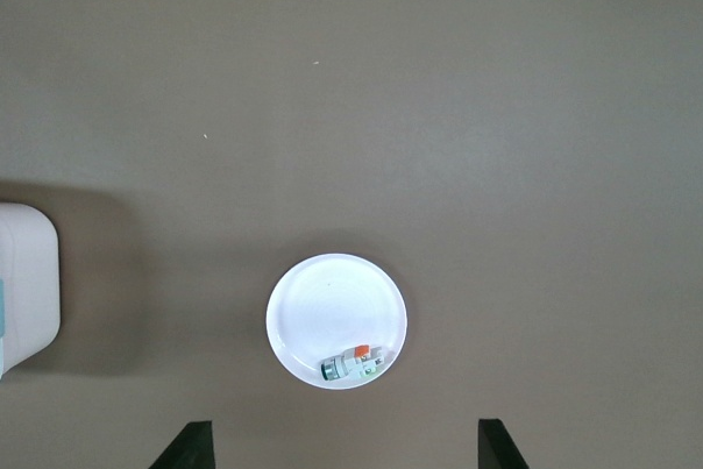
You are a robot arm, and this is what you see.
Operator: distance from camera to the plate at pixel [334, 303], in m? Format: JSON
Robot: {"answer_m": 0.602}
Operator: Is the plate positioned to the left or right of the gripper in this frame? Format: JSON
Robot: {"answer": "left"}
